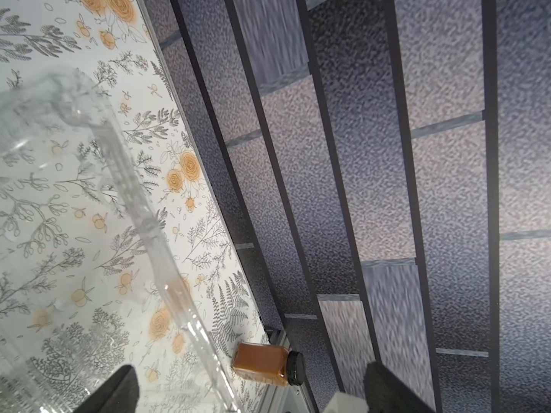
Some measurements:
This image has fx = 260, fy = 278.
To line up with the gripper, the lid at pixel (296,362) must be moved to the left in this image.
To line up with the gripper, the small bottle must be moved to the left in this image.
